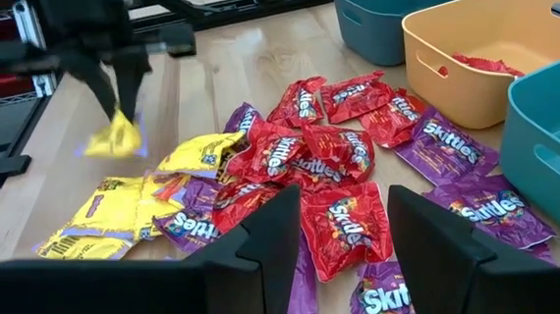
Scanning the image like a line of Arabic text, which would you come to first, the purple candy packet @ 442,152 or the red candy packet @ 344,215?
the purple candy packet
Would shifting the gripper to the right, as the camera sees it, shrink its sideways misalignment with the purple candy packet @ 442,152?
yes
